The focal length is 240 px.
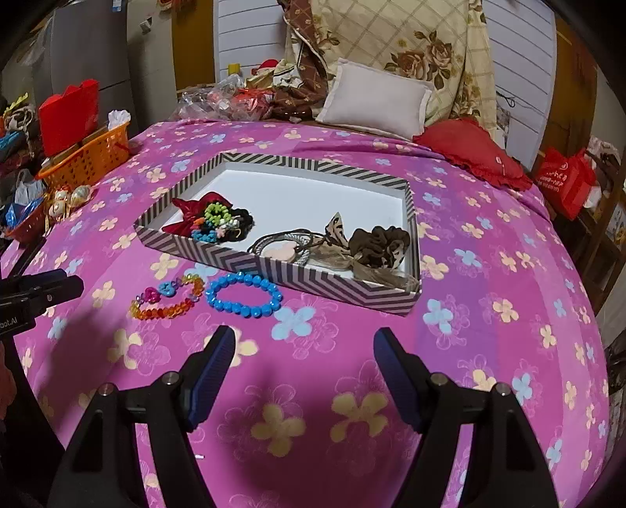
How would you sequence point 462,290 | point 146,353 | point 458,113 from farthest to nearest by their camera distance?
point 458,113 → point 462,290 → point 146,353

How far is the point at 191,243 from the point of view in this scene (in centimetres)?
22.3

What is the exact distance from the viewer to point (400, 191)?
1.113 ft

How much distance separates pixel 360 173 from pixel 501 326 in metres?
0.29

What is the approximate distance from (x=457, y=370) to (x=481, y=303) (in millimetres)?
98

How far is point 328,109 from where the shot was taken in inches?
30.55

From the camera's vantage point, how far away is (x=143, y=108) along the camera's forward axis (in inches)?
46.96

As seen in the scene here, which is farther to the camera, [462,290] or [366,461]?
[462,290]

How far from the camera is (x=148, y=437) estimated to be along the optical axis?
4.83 inches

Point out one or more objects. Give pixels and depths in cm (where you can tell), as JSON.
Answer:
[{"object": "brown scrunchie", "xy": [378, 241], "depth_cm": 21.4}, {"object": "multicoloured bead bracelet", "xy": [168, 296]}, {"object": "red cushion", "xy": [472, 151], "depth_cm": 49.6}, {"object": "striped box", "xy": [274, 269], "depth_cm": 21.2}, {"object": "blue bead bracelet", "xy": [245, 294]}, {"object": "orange basket", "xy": [90, 157]}]

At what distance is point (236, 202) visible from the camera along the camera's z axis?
1.081 feet

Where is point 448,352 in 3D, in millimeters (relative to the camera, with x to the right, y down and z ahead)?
(135, 78, 181)

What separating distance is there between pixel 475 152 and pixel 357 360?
0.68 m

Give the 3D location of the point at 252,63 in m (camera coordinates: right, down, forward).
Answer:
(-0.252, -1.046, 0.878)

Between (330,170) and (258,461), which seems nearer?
(258,461)

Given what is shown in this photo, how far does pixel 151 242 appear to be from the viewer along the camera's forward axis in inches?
9.90

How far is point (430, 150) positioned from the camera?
0.54 m

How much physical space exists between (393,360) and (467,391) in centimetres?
3.5
